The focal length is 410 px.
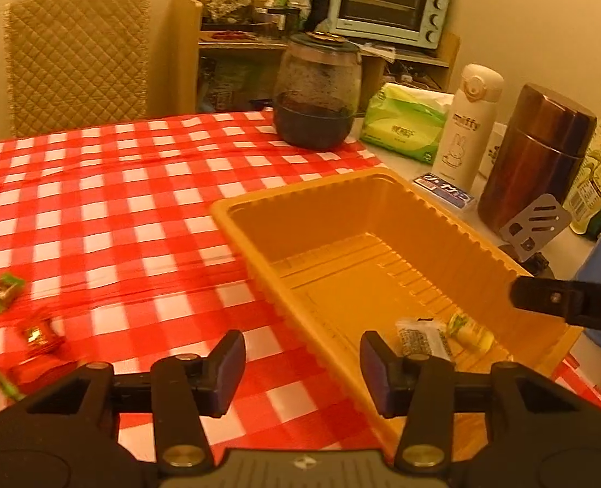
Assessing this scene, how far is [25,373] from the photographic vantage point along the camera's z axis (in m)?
0.204

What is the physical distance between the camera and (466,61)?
1219 mm

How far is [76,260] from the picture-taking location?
34.5 centimetres

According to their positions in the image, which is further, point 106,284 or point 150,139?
point 150,139

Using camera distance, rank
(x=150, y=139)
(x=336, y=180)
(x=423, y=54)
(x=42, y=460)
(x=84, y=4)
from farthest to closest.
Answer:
1. (x=423, y=54)
2. (x=84, y=4)
3. (x=150, y=139)
4. (x=336, y=180)
5. (x=42, y=460)

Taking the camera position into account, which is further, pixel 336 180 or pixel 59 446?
pixel 336 180

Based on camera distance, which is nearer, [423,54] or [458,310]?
[458,310]

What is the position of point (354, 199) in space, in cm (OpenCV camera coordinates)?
(5.6, -4.6, 42.0)

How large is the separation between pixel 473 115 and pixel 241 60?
107.7cm

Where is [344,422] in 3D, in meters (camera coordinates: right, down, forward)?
(0.031, 0.125, 0.266)

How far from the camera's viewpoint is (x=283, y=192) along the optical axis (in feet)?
1.194

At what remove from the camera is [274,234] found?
0.372 m

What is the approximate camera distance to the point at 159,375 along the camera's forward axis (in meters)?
0.091

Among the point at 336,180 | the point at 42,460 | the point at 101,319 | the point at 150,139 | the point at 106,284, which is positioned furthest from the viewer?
the point at 150,139

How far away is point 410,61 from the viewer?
1281mm

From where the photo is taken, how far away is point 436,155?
22.63 inches

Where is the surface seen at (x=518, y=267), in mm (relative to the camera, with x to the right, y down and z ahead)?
(196, 22, 330)

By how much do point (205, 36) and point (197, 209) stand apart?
2.471ft

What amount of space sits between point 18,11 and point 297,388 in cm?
114.3

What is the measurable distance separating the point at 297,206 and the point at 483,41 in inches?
45.26

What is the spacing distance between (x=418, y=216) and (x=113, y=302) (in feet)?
0.987

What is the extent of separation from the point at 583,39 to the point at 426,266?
3.066 feet

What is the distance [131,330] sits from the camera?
0.298 meters
